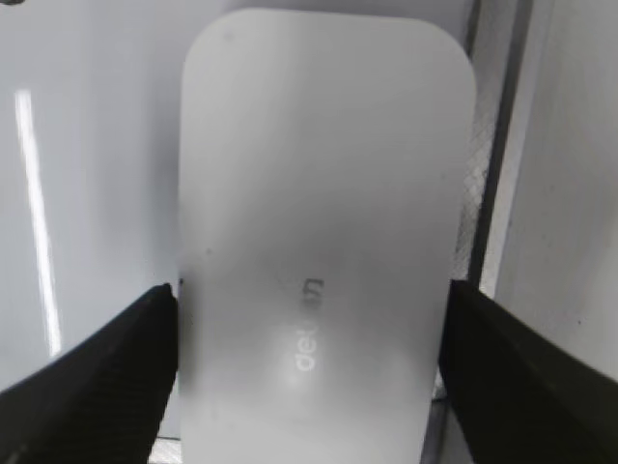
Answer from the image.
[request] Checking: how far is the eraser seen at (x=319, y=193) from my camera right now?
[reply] Roughly 4.2 in
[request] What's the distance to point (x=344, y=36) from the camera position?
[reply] Roughly 4.0 in
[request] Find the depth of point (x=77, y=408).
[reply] Roughly 2.8 in
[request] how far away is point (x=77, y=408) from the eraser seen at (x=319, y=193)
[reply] Roughly 2.4 in
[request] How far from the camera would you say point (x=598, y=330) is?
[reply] Roughly 5.9 in
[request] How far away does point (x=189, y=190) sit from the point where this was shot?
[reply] Roughly 4.2 in
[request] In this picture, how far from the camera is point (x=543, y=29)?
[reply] Roughly 4.9 in
